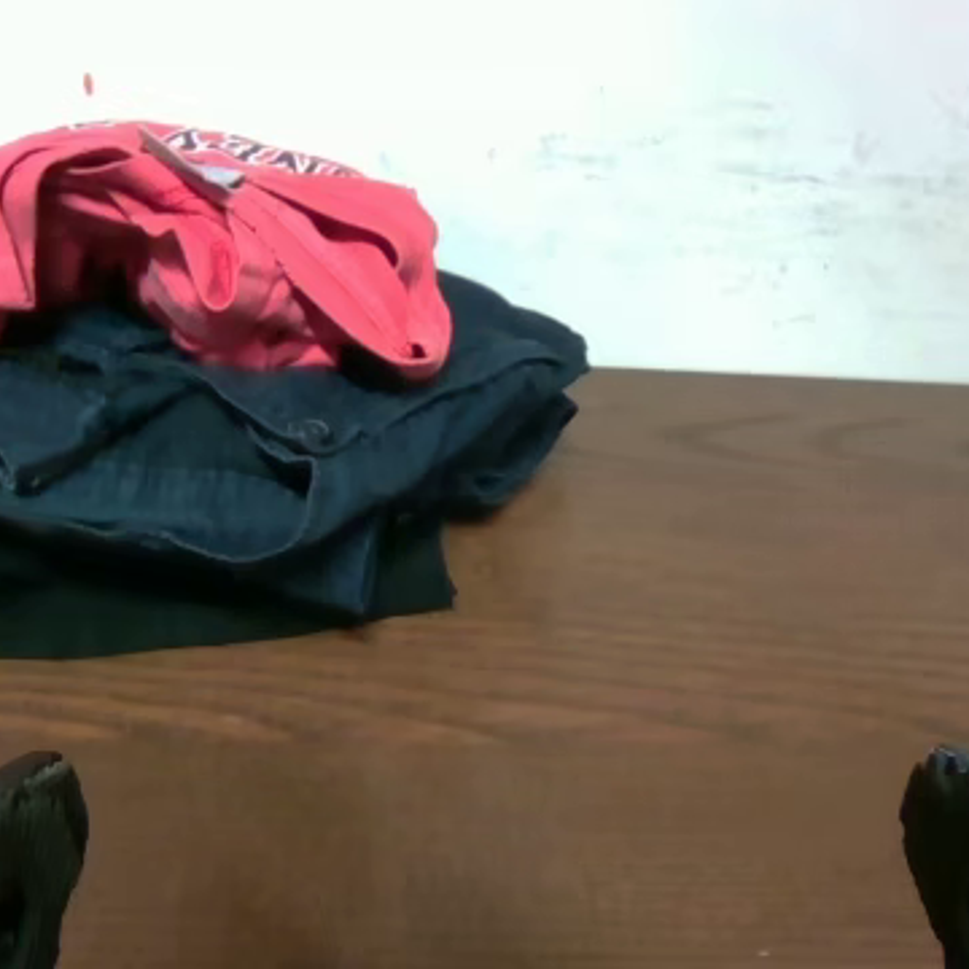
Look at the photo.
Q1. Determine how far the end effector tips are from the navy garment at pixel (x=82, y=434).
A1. 9.9 inches.

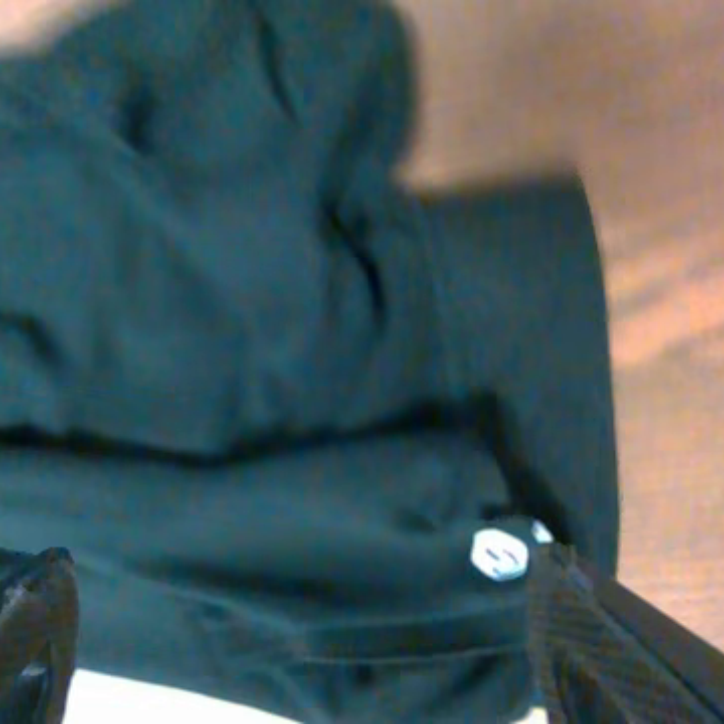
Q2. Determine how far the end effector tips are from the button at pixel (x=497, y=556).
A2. 7.3 inches.

